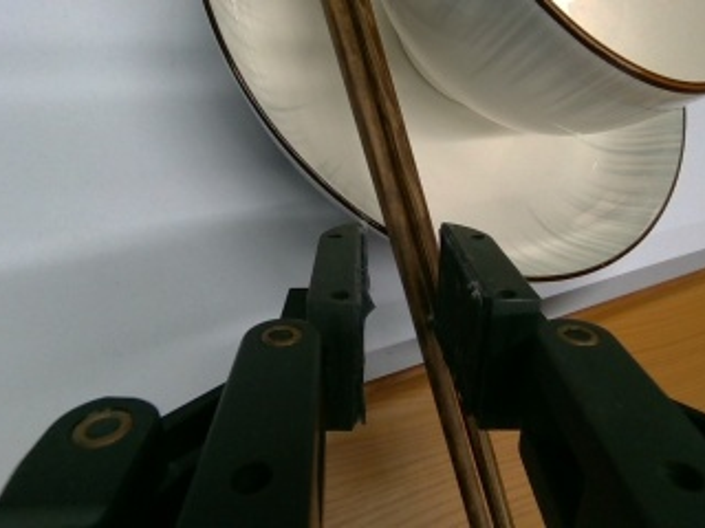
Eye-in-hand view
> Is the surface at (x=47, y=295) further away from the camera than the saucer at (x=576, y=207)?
no
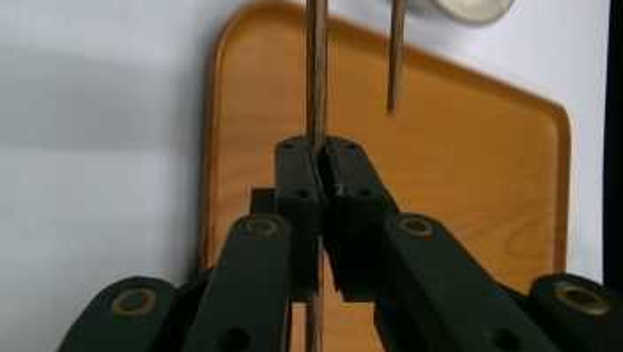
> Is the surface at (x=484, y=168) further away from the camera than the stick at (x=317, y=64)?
yes
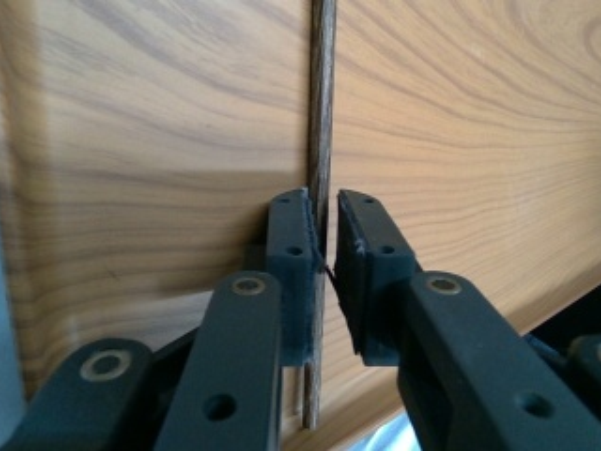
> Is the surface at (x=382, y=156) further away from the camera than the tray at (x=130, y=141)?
yes
